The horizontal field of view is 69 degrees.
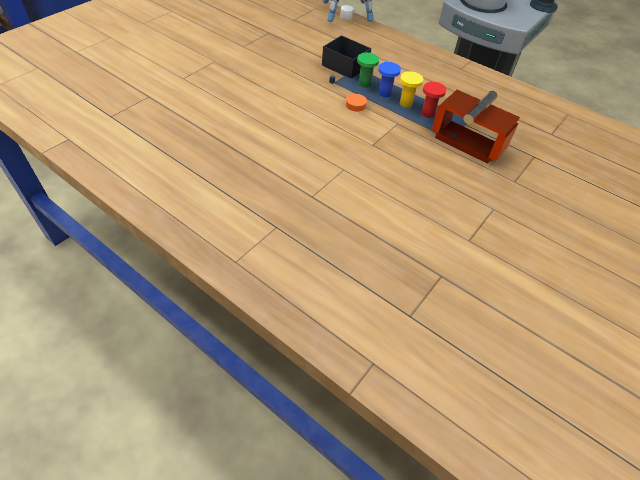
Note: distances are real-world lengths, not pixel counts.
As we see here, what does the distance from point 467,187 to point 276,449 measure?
97.4cm

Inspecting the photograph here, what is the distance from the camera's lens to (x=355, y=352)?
0.817 m

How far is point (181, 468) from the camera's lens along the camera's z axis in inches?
54.97

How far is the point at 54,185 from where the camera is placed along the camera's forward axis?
2.101 metres

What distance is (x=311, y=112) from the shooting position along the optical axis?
124.8 centimetres

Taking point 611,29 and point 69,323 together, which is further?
point 611,29

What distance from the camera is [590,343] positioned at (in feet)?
2.792

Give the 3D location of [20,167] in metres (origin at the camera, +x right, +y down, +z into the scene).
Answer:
(-1.028, -0.249, 1.600)

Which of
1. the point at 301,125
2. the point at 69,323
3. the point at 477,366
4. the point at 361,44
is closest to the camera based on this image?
the point at 477,366

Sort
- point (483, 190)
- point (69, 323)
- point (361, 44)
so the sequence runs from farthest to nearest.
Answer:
point (69, 323) → point (361, 44) → point (483, 190)

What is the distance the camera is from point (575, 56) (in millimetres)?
3066

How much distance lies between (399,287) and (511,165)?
1.601 ft

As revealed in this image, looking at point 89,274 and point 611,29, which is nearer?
point 89,274

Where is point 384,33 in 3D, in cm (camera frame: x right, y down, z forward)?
(21.3, -68.3, 154.0)

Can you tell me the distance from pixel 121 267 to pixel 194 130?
1.962ft

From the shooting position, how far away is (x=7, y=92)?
1.238 meters

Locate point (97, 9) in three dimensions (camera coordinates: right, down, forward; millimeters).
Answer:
(-738, -765, 1546)

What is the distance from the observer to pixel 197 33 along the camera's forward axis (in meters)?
1.480

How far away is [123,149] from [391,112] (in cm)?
69.4

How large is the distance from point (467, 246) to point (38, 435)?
1392mm

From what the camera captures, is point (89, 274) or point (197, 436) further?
point (89, 274)

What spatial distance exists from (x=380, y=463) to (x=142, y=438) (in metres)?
0.740

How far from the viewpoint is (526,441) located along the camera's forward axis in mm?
735
